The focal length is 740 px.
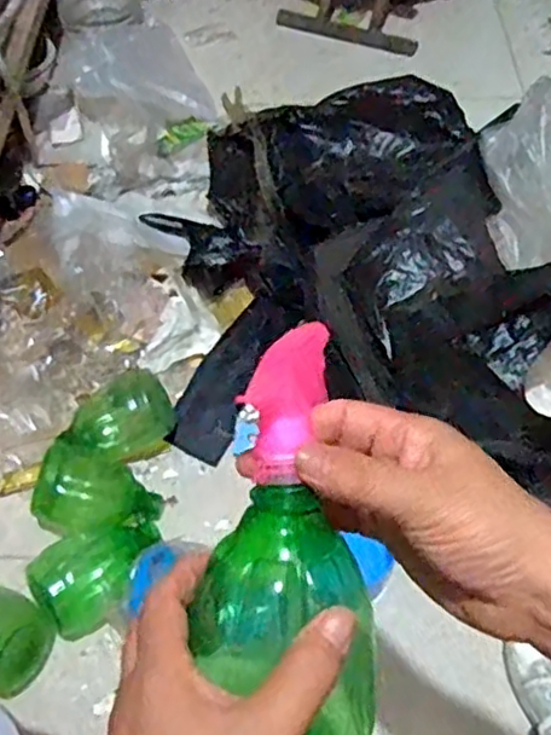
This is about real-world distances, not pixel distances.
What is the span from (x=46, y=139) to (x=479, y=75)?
0.756 metres

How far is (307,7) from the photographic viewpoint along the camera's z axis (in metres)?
1.387

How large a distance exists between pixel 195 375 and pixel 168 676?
670mm

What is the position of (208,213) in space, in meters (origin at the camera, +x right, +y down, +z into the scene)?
(-0.100, -0.231, 1.098)

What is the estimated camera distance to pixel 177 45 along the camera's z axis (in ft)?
4.391

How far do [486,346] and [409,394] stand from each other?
9.0cm

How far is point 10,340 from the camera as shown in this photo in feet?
3.182

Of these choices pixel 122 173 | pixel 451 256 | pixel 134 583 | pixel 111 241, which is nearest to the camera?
pixel 451 256

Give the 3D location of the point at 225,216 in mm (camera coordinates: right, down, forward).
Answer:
(-74, -223, 1087)

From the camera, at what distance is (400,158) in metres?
1.143

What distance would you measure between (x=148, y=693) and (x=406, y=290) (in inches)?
16.92

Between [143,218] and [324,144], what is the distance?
12.48 inches

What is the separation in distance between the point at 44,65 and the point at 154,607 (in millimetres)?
1230

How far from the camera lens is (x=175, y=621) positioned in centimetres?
31.0

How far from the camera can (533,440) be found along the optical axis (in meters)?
0.569

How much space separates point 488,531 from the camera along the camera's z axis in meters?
0.296

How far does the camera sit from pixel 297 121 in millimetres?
1180

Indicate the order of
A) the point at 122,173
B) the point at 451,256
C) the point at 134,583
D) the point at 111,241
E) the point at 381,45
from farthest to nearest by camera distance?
the point at 381,45
the point at 122,173
the point at 111,241
the point at 134,583
the point at 451,256

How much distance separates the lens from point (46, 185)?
44.09 inches

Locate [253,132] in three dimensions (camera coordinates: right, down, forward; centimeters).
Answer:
(-3.6, -38.2, 118.2)

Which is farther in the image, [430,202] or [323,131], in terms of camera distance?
[323,131]

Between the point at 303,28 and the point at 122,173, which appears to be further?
the point at 303,28

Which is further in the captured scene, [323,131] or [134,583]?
[323,131]
